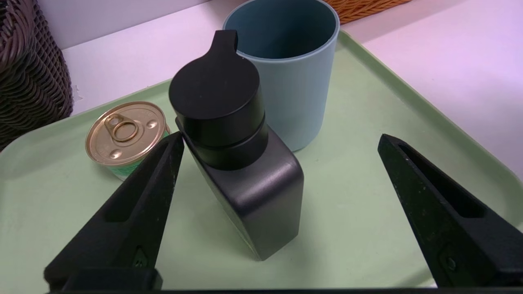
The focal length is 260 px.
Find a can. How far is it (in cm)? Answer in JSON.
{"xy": [129, 129], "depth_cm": 22.2}
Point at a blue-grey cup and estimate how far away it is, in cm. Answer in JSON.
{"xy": [287, 29], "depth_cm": 19.5}
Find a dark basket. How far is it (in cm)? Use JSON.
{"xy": [35, 80], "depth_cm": 23.4}
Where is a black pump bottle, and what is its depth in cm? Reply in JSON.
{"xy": [249, 166], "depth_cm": 11.0}
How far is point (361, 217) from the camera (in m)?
0.19
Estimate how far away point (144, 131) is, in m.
0.22
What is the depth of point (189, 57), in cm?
32.8
